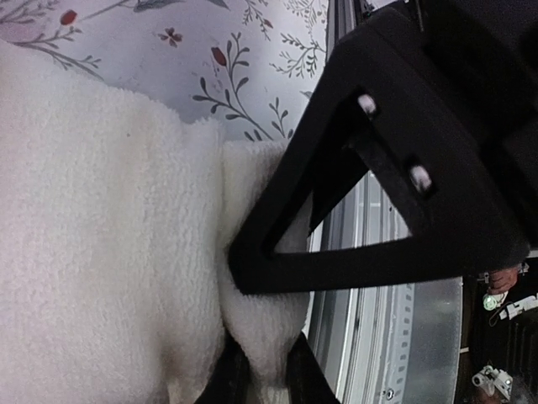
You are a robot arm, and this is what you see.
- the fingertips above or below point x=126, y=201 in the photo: below
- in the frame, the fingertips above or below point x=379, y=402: above
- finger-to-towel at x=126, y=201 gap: 6.7 cm
